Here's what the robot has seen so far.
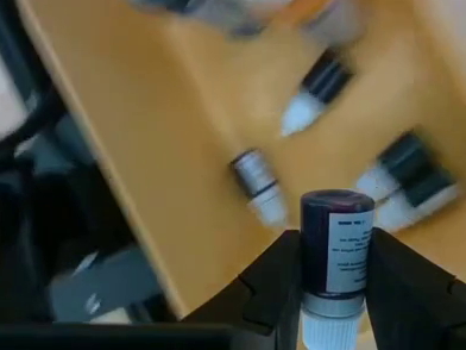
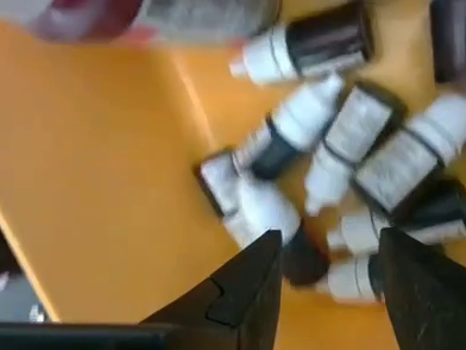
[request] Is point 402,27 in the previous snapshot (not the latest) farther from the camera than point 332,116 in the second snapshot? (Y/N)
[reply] Y.
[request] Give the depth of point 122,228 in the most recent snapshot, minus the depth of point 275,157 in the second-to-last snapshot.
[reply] -88 millimetres.
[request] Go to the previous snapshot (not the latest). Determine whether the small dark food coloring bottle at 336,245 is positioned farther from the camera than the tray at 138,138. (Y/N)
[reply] N.
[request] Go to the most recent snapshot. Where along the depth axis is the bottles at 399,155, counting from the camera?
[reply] 109 millimetres.
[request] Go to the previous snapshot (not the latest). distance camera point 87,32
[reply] 190 millimetres.
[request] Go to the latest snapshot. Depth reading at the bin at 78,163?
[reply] 125 millimetres.
